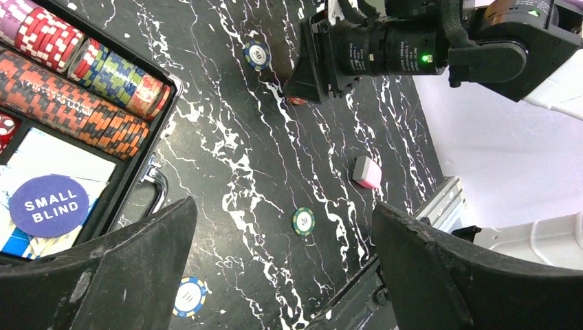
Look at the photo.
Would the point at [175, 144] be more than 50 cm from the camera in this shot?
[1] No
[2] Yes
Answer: 1
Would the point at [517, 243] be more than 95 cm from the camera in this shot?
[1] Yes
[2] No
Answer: 2
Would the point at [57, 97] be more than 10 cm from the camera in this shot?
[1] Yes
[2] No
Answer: 1
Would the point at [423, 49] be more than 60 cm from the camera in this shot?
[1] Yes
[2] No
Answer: 2
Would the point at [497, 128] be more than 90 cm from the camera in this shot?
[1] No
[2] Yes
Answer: 1
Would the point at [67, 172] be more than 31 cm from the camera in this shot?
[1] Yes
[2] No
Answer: 2
